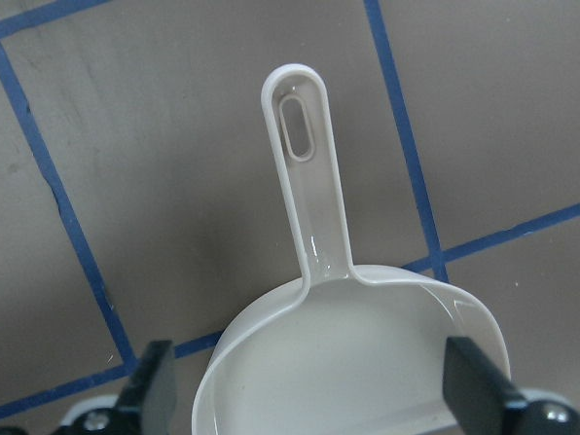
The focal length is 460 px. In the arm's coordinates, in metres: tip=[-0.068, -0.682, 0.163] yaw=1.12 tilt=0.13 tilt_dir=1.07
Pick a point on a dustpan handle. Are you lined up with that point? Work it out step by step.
Dustpan handle: pixel (295, 104)
Going straight down, the gripper lands at: (267, 237)
Offset right in the picture ≈ 0.021 m
Offset up in the picture ≈ 0.091 m
Picture right, in the arm's axes = (cos(yaw), sin(yaw)) = (cos(1.12), sin(1.12)) = (0.436, 0.900)
Picture up, in the arm's axes = (-sin(yaw), cos(yaw)) = (-0.900, 0.436)
Move = offset right × picture right + offset up × picture up = 0.021 × (0.436, 0.900) + 0.091 × (-0.900, 0.436) = (-0.073, 0.059) m
Target = tip + move = (-0.068, -0.682) + (-0.073, 0.059) = (-0.141, -0.623) m
Distance to move = √((-0.073)² + 0.059²) = 0.094 m
Lined up (within 0.02 m)? 0.094 ≥ 0.02, so no
